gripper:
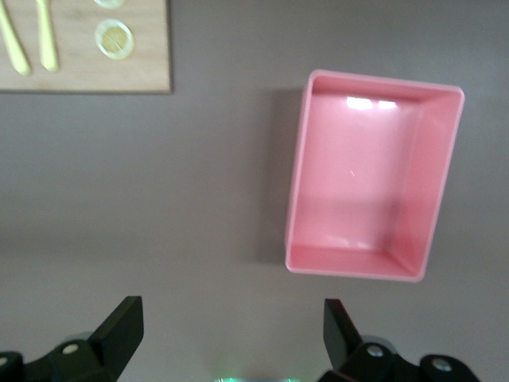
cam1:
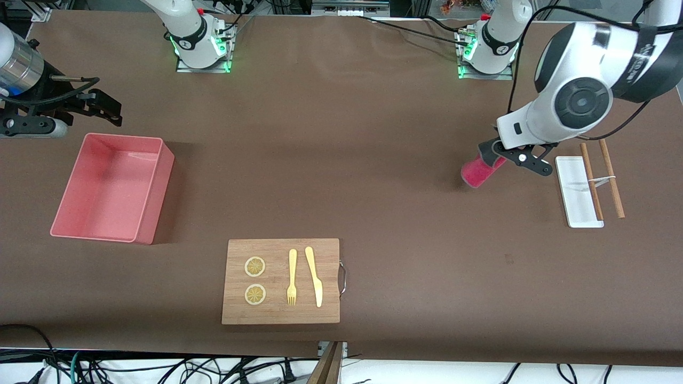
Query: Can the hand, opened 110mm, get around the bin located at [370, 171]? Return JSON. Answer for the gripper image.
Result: {"estimate": false}
